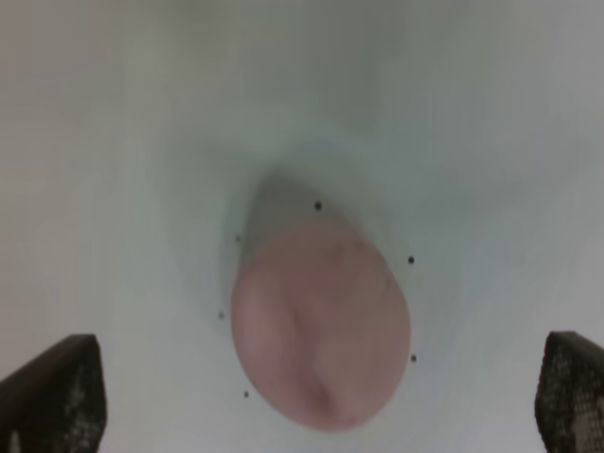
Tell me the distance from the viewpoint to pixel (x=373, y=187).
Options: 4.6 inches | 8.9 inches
8.9 inches
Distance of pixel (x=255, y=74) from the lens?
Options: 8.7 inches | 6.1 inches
8.7 inches
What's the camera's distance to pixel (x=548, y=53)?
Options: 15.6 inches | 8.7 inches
8.7 inches
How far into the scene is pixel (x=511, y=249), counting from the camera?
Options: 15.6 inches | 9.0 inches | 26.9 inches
9.0 inches
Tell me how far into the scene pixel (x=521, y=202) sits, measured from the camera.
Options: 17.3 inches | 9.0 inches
9.0 inches
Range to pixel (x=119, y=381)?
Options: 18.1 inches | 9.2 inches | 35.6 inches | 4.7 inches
9.2 inches
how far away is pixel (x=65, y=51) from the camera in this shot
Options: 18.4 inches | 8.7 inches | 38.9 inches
8.7 inches
